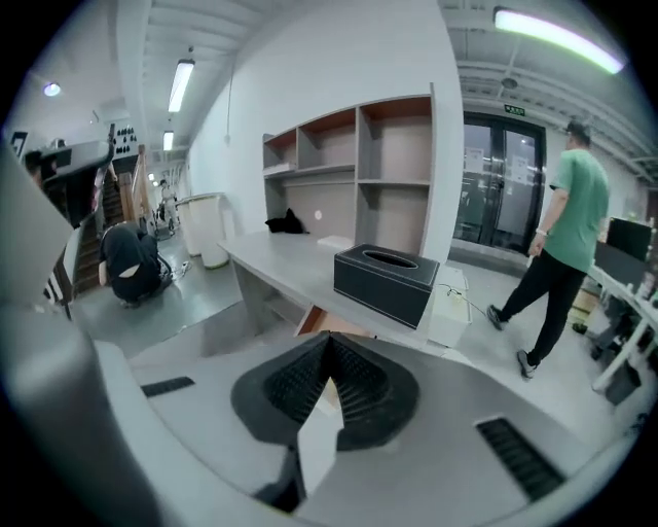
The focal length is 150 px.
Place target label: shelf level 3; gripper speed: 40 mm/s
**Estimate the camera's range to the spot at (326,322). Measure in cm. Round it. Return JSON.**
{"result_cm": 46}

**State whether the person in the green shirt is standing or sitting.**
standing

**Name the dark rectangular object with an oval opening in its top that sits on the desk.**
a tissue box

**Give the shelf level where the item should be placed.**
level 3

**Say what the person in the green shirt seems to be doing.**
walking through the room

